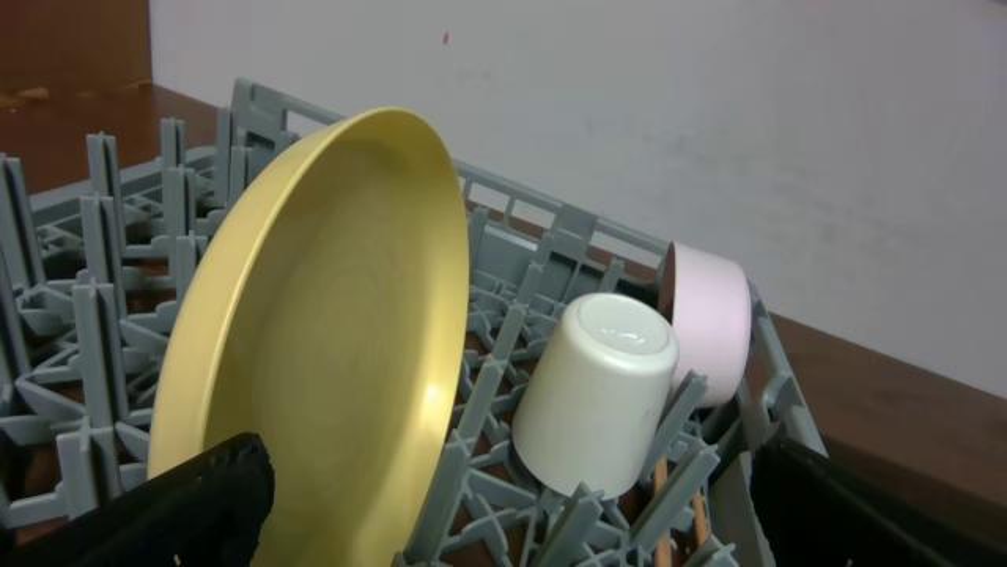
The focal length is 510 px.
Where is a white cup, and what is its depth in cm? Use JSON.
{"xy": [592, 403], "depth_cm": 22.9}
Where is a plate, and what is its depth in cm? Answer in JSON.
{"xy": [312, 359], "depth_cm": 18.5}
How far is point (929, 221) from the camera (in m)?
0.537
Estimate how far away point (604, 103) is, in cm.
54.2
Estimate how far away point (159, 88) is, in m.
0.623
